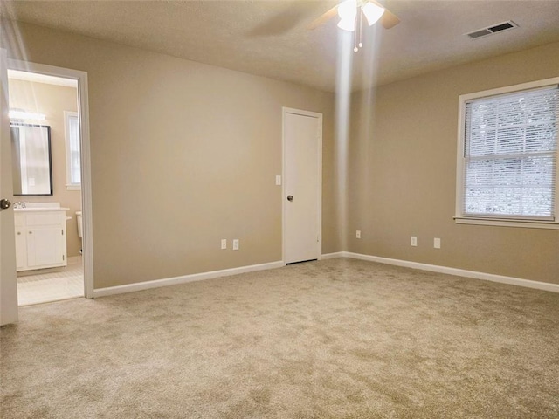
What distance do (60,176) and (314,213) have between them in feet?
12.4

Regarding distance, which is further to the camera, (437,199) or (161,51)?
(437,199)

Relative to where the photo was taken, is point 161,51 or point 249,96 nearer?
point 161,51

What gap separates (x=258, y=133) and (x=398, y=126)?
192cm

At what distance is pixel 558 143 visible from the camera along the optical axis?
3.41 meters

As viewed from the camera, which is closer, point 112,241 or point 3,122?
point 3,122

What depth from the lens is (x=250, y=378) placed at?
1897 millimetres

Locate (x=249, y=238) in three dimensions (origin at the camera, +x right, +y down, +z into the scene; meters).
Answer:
(-0.38, 0.37, 4.45)

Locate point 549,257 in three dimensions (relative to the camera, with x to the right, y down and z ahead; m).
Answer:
(2.71, 0.49, 3.52)

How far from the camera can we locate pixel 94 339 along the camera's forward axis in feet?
7.95

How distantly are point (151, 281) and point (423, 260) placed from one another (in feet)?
10.9

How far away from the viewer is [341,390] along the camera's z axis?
5.82ft

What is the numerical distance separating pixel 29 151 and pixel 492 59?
601 centimetres

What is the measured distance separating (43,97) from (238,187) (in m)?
3.24

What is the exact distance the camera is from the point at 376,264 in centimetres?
489

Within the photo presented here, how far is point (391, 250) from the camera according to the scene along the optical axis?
4.90 meters

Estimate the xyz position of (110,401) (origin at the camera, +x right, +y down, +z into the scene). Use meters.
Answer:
(-0.82, 0.93, 1.70)

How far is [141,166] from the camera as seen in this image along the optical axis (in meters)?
3.61

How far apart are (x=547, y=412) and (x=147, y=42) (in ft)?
13.1

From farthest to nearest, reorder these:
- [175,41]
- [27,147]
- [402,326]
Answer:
[27,147], [175,41], [402,326]

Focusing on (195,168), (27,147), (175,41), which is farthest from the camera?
(27,147)

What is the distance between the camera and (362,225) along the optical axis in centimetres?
527

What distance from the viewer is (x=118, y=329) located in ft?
8.48
